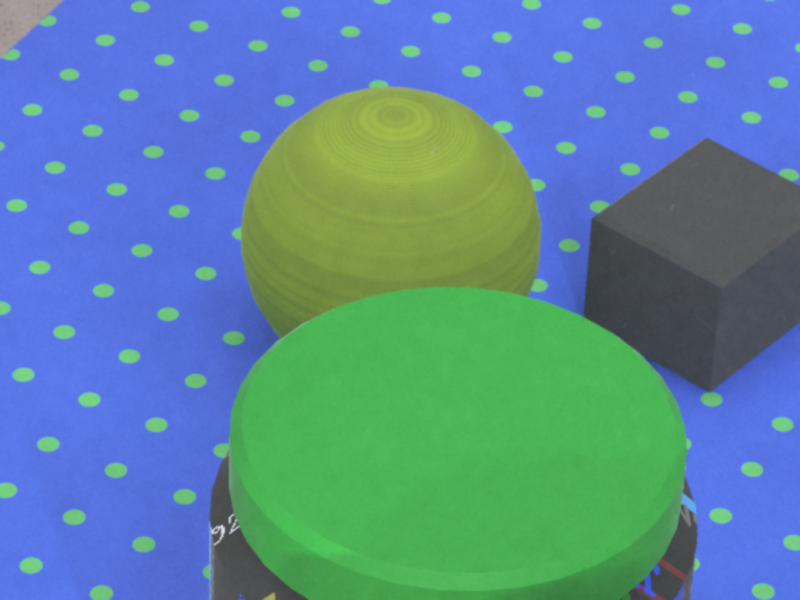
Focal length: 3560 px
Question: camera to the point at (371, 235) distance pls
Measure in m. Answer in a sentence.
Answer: That's 0.758 meters.

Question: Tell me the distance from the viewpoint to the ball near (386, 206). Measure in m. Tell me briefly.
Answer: 0.758 meters, roughly.

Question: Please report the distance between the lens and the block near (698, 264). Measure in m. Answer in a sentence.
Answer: The camera is 0.787 meters from the block near (698, 264).

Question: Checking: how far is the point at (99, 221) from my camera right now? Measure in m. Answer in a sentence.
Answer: The depth is 0.846 meters.

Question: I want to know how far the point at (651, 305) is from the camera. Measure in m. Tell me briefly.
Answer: Approximately 0.802 meters.

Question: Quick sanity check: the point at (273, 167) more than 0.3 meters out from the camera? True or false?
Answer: true

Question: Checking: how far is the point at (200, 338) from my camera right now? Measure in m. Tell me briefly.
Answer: Roughly 0.813 meters.

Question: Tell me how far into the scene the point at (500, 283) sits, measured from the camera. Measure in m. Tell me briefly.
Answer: Somewhere near 0.770 meters.

